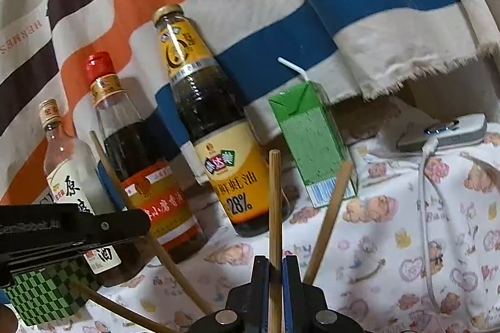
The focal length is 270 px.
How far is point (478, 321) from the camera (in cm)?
21.4
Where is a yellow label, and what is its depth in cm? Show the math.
Pixel: (234, 163)
Opposite edges: (218, 131), (258, 215)
Span in the image = √((258 - 218)² + (215 - 131)²) = 93 px
Actual span ≈ 8.1 cm
Depth = focal length × actual span / span in the image = 270 × 8.1 / 93 = 23.5 cm
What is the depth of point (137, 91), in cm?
29.3
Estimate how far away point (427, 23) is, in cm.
15.9
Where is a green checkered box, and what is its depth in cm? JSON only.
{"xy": [56, 301], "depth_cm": 23.4}
